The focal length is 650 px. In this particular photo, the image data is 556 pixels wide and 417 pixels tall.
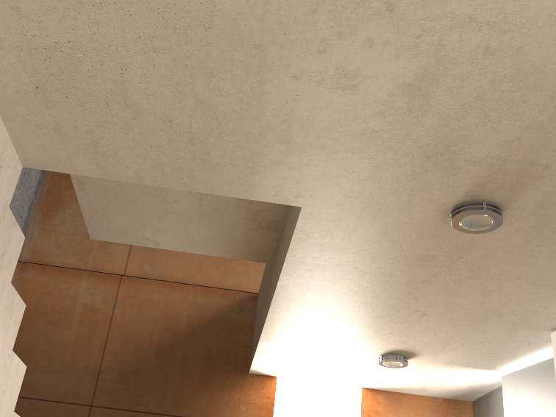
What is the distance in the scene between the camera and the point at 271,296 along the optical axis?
3376mm

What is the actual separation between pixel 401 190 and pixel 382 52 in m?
0.68

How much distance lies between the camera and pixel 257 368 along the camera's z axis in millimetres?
4434

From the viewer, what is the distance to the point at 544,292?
2.82 metres

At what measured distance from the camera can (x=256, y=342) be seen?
416cm

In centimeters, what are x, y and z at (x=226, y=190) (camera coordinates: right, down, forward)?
(-18, -7, 231)

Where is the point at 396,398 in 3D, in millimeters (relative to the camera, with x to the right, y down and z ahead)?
(828, 1330, 4599)

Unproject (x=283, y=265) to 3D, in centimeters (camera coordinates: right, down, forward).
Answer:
(2, 25, 284)

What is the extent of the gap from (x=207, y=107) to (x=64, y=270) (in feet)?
10.7

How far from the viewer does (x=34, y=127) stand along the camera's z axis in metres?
2.07

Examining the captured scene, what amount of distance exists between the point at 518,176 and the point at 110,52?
1.28 m

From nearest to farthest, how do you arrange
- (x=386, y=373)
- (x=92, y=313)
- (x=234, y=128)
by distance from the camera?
(x=234, y=128)
(x=386, y=373)
(x=92, y=313)

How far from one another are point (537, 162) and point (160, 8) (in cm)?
119

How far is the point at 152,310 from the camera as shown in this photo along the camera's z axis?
469 cm

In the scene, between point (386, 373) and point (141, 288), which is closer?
point (386, 373)

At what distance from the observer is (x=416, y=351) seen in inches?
147

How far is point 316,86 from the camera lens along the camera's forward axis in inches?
69.1

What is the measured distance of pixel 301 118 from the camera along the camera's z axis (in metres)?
1.89

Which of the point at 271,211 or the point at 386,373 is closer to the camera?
the point at 271,211

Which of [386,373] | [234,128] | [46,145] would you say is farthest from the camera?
[386,373]

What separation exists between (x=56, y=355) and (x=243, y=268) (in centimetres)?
146

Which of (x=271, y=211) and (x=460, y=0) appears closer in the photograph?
(x=460, y=0)

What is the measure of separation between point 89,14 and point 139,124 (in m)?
0.46
